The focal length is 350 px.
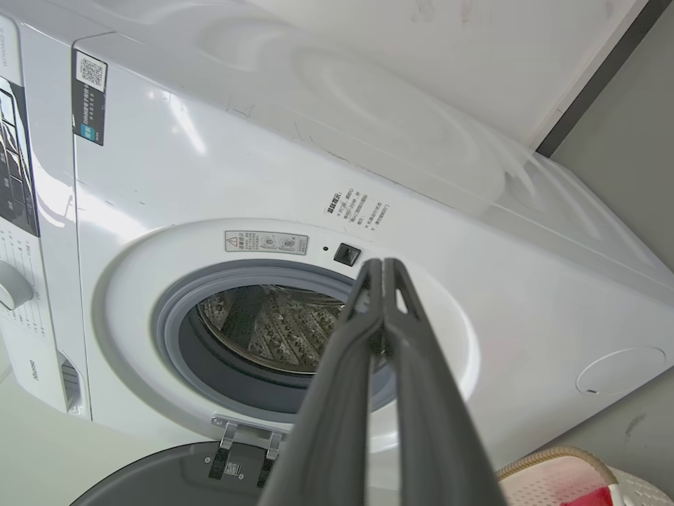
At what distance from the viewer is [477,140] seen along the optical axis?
22.94 inches

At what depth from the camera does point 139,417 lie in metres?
0.590

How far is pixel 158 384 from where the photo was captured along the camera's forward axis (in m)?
0.554

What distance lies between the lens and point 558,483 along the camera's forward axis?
0.447 m

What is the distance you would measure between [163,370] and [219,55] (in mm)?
428

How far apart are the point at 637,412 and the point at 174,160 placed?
661mm

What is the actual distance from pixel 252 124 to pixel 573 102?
853 millimetres

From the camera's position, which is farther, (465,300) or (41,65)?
(465,300)

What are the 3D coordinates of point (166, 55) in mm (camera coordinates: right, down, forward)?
(-137, -159, 290)

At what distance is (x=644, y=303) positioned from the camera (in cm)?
34.0

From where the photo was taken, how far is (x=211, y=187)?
1.007 feet

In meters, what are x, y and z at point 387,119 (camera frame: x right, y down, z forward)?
(0.064, -0.168, 0.426)

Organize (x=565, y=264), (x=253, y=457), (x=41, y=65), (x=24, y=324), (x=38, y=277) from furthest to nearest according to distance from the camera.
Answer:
1. (x=253, y=457)
2. (x=24, y=324)
3. (x=38, y=277)
4. (x=565, y=264)
5. (x=41, y=65)

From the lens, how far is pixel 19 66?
10.47 inches

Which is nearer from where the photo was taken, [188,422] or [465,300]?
[465,300]

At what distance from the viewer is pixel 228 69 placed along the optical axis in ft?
1.074

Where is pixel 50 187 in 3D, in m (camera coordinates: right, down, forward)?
(-0.254, -0.059, 0.330)

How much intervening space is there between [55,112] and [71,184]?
64 mm

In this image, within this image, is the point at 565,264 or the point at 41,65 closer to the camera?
the point at 41,65

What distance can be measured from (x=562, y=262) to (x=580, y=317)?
0.090 metres

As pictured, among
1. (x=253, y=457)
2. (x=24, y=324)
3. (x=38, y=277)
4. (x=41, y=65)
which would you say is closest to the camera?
(x=41, y=65)

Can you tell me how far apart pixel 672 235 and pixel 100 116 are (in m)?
0.751

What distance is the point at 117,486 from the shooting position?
1.691ft
